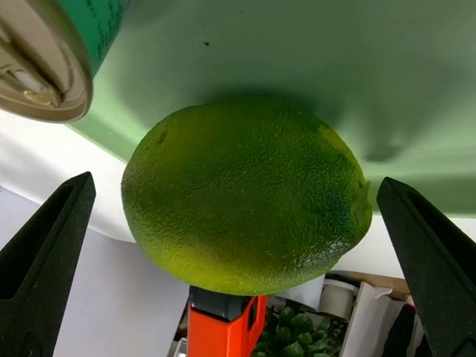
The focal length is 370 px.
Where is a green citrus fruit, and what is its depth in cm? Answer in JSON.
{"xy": [246, 193], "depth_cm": 9.3}
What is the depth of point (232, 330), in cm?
44.0
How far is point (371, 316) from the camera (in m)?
3.633
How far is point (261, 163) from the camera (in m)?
0.094
